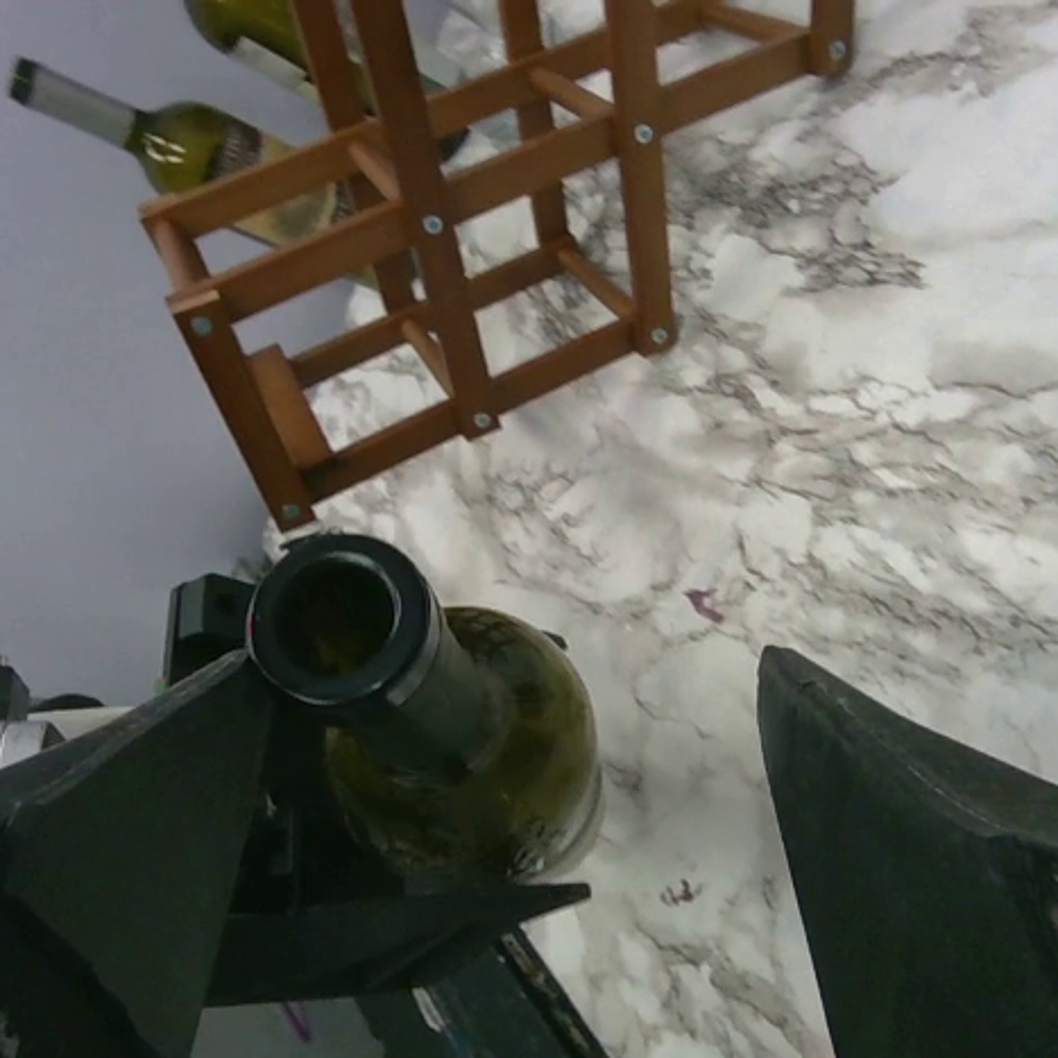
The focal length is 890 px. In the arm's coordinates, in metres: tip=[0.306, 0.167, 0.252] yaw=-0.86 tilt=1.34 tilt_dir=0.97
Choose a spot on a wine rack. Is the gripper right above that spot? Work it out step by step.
Wine rack: at (551, 73)
Going straight down, the gripper lands at: (515, 666)
Offset right in the picture: about -0.140 m (measured parallel to the ground, though from here the point appears right of the landing spot)
Offset up in the picture: about 0.360 m
Picture right, in the arm's axes = (cos(yaw), sin(yaw)) = (cos(-0.86), sin(-0.86)) = (0.652, -0.758)
Picture up, in the arm's axes = (-sin(yaw), cos(yaw)) = (0.758, 0.652)
Move = offset right * picture right + offset up * picture up = -0.140 * (0.652, -0.758) + 0.360 * (0.758, 0.652) = (0.182, 0.341) m
New position = tip + move = (0.306, 0.167) + (0.182, 0.341) = (0.488, 0.508) m
Length of the move = sqrt(0.182^2 + 0.341^2) = 0.387 m
Lined up (within 0.02 m)? 0.387 >= 0.02, so no
